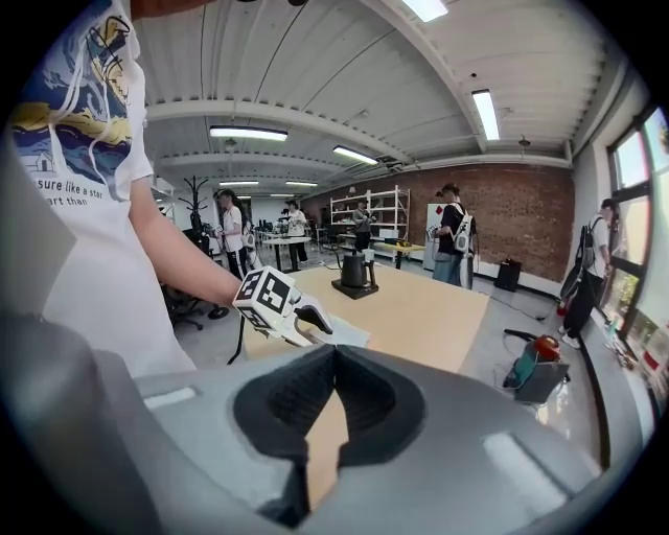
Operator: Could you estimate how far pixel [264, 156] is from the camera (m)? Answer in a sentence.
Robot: It's about 3.26 metres away.
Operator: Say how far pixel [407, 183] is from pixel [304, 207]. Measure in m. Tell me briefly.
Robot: About 3.89 metres.
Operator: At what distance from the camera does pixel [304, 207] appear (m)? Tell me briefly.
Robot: 6.03 metres.
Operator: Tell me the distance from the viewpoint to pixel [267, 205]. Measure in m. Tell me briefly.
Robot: Close to 5.04 metres.
